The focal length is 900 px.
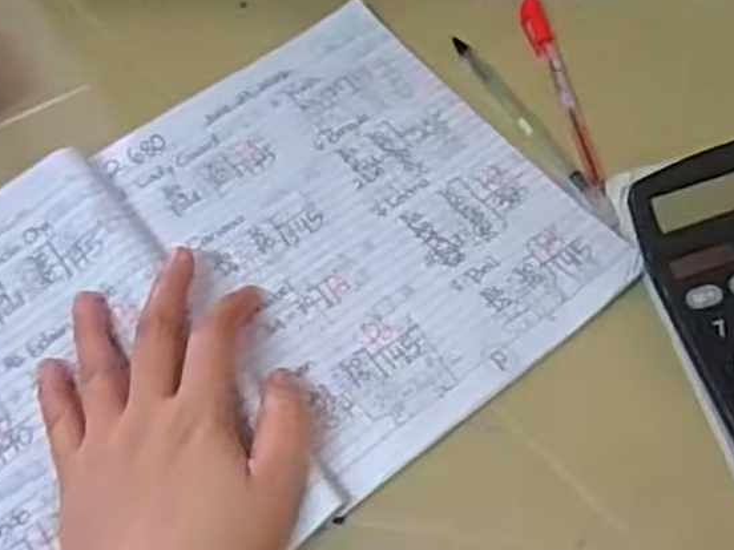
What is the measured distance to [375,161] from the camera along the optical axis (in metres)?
0.49

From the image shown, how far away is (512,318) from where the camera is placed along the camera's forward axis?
0.44 meters

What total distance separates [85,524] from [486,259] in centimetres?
21.8

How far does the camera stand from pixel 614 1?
535mm

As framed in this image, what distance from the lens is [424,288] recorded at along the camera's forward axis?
0.45 metres

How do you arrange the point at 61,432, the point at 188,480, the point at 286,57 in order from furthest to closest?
1. the point at 286,57
2. the point at 61,432
3. the point at 188,480

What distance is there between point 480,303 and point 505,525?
0.10 metres

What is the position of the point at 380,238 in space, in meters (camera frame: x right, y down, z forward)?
(0.008, -0.020, 0.470)

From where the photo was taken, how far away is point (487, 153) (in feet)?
1.60

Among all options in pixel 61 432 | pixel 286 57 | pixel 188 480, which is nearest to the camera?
pixel 188 480

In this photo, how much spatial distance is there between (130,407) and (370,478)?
11.0 cm

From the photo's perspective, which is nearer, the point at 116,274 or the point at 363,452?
the point at 363,452

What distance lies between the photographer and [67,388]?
1.408ft

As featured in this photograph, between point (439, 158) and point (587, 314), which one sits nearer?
point (587, 314)

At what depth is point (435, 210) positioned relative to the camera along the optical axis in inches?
18.65

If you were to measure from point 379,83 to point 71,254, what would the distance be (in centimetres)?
19.5

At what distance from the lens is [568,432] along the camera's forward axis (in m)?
0.42

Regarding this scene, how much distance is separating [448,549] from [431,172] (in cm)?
19.5

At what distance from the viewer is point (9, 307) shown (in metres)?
0.46

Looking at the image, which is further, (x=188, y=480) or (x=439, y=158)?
(x=439, y=158)

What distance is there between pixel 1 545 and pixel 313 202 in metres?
0.21

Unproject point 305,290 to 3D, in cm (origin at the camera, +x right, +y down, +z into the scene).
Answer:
(-3.1, 0.7, 45.9)

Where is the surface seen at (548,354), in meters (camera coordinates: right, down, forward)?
(0.087, 0.037, 0.430)
